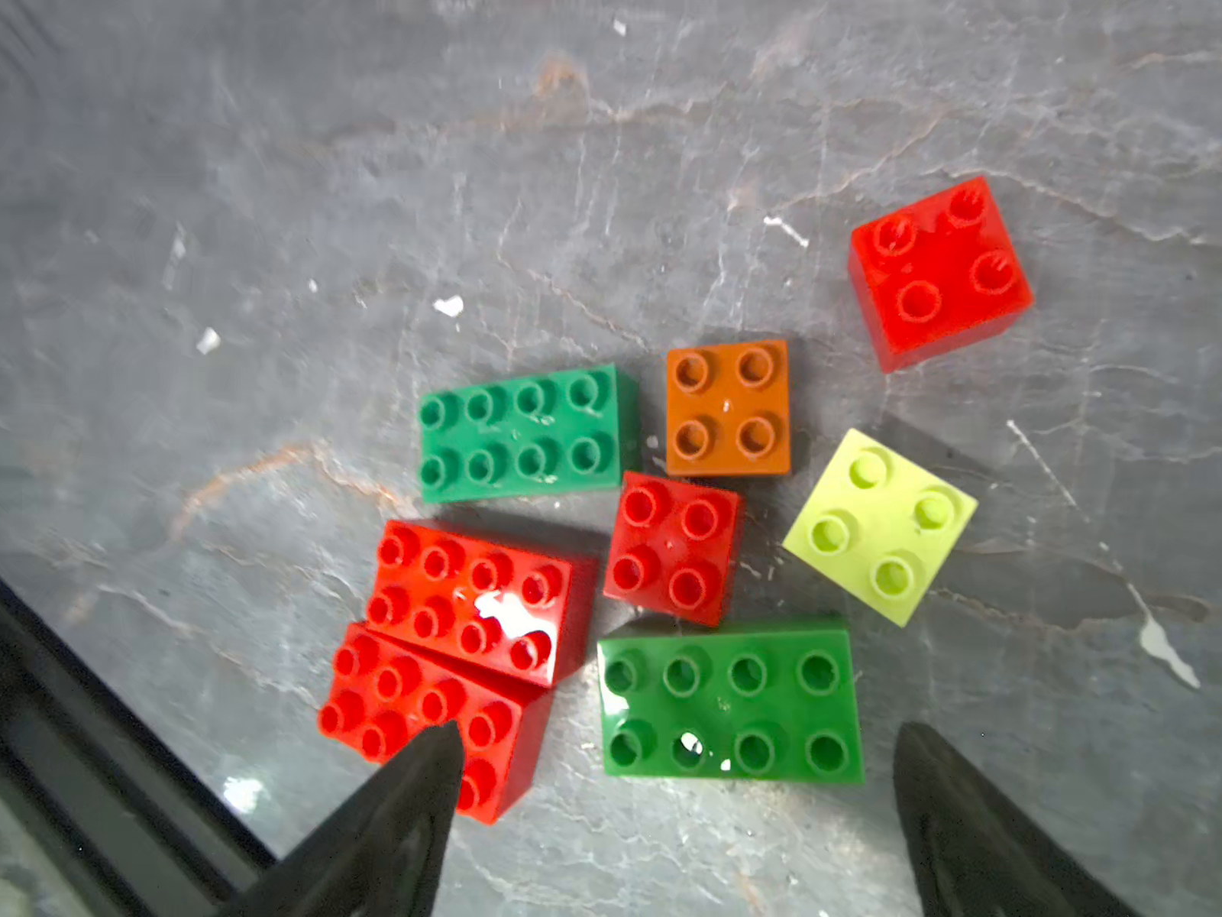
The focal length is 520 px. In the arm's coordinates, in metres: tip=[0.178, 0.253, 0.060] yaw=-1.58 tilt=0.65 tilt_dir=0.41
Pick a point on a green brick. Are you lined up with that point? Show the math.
Green brick: at (730, 699)
Where the gripper would land if it went straight down: (721, 700)
Error right in the image ~ 0.002 m
Error up in the image ~ 0.000 m
Image right, in the arm's axes = (cos(yaw), sin(yaw)) = (cos(-1.58), sin(-1.58)) = (-0.009, -1.000)
Image up, in the arm's axes = (-sin(yaw), cos(yaw)) = (1.000, -0.009)
Move = error right * image right + error up * image up = 0.002 * (-0.009, -1.000) + 0.000 * (1.000, -0.009) = (0.000, -0.002) m
Target = tip + move = (0.178, 0.253) + (0.000, -0.002) = (0.178, 0.251) m
Distance to move = sqrt(0.000**2 + (-0.002)**2) = 0.002 m
Lined up (within 0.02 m)? 0.002 < 0.02, so yes
